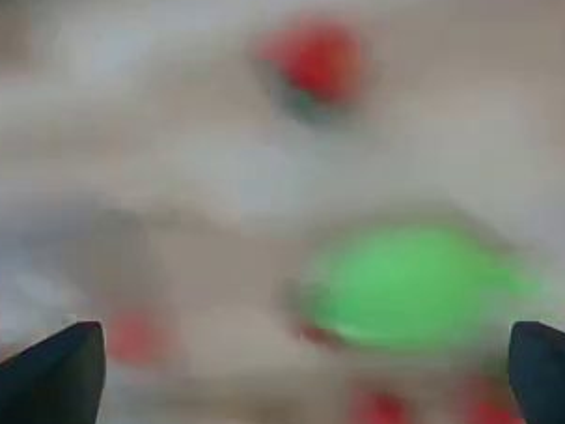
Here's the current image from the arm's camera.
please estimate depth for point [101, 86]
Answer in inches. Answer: 11.8
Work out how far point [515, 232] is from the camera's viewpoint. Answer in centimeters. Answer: 24.7
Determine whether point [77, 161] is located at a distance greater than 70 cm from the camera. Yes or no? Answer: No.
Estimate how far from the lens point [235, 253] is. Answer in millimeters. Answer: 291
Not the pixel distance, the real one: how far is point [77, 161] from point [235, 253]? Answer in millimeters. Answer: 97
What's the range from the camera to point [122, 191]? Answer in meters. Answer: 0.306
